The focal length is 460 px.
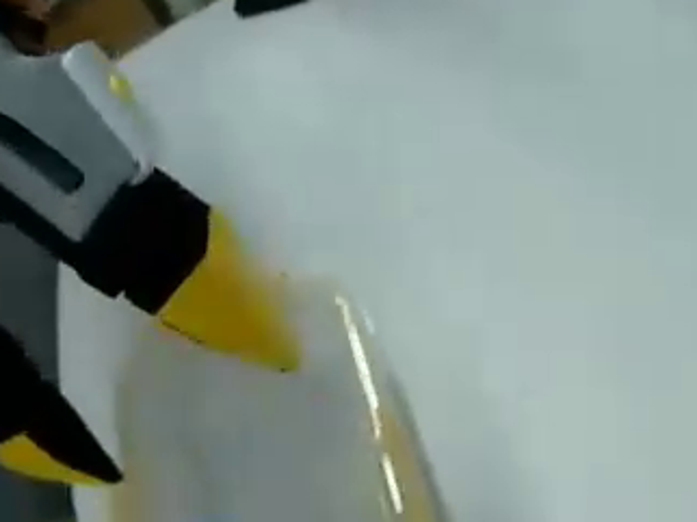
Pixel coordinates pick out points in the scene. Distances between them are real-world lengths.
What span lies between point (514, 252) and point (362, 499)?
0.150 metres

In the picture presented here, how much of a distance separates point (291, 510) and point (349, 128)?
0.248m

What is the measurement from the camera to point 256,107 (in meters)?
0.363

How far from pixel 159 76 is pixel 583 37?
0.425 meters

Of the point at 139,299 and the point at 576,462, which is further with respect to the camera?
the point at 576,462

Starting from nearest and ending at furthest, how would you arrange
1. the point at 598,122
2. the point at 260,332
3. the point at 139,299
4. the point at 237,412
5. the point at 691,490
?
the point at 139,299 < the point at 260,332 < the point at 691,490 < the point at 237,412 < the point at 598,122

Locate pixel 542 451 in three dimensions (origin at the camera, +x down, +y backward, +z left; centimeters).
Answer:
(8.4, -18.2, -8.9)

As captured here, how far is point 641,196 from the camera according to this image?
9.27 inches

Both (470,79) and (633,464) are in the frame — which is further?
(470,79)

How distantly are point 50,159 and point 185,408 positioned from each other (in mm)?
203

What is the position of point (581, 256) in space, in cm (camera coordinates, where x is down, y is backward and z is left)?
(-0.6, -22.6, -12.5)

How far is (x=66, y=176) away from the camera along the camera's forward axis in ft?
0.229

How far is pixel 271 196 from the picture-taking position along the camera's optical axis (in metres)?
0.302

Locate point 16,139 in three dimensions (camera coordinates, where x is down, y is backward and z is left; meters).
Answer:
(-0.024, -0.062, 0.057)

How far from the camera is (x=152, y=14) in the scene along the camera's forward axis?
5.380 ft

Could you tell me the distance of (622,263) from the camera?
0.218 meters

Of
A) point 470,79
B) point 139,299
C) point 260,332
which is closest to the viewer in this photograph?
point 139,299

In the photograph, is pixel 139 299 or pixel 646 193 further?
pixel 646 193

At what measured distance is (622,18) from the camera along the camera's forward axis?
334 millimetres

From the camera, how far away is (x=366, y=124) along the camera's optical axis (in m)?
0.316

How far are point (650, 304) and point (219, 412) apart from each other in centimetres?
23.9

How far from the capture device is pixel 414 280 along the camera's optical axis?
0.799ft

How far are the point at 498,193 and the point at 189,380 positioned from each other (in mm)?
210
